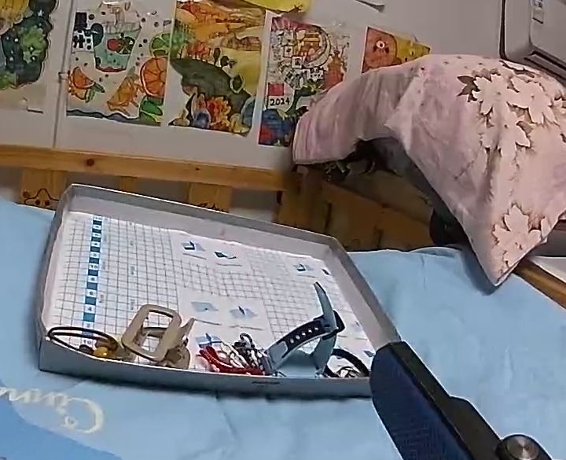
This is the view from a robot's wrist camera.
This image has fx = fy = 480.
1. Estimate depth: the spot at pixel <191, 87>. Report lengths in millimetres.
1267 millimetres or so.
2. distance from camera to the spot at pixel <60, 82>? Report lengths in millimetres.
Depth: 1129 millimetres.
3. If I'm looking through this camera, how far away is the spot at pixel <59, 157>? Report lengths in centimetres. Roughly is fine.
That's 115 centimetres.
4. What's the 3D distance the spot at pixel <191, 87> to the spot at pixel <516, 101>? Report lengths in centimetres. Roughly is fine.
Just about 85 centimetres.
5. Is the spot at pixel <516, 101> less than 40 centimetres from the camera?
No.
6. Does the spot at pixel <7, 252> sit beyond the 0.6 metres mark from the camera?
No.
